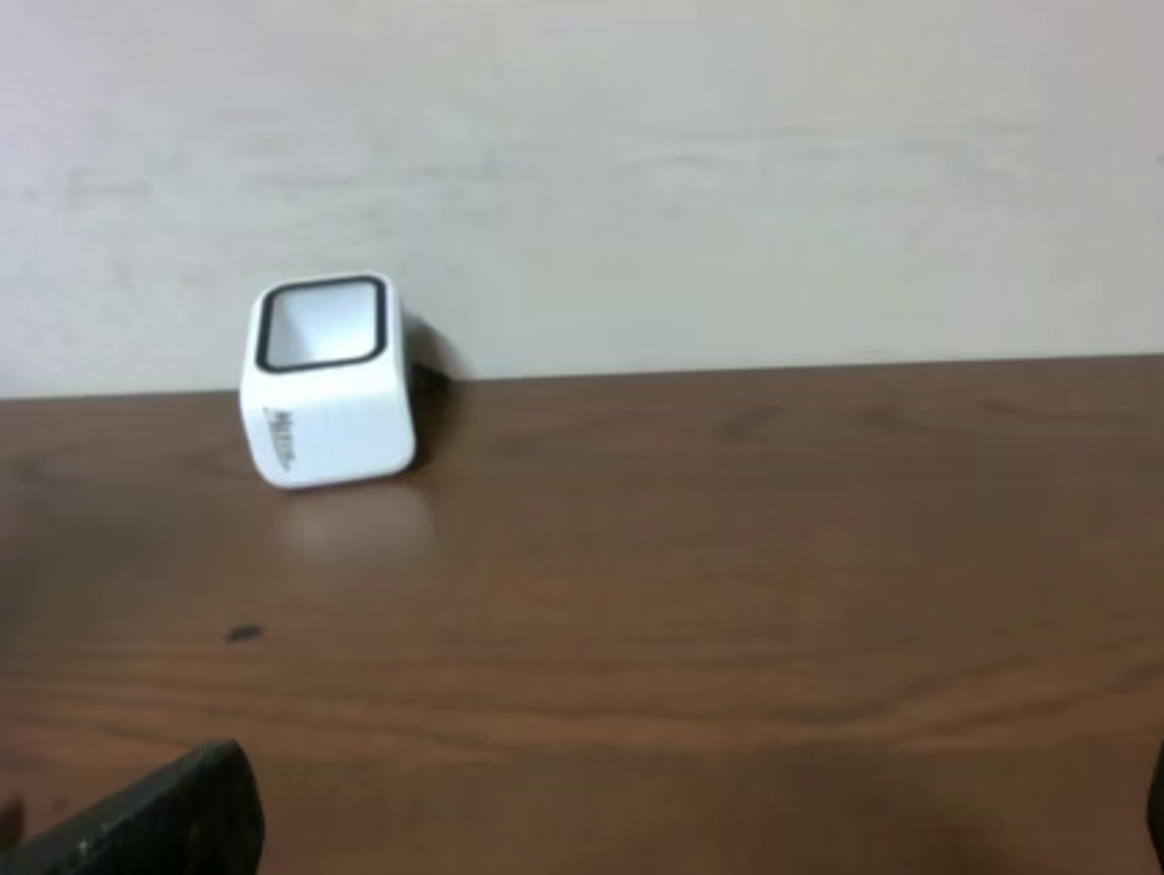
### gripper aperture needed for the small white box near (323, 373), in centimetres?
8.5 centimetres

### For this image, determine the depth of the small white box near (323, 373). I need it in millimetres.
471 millimetres

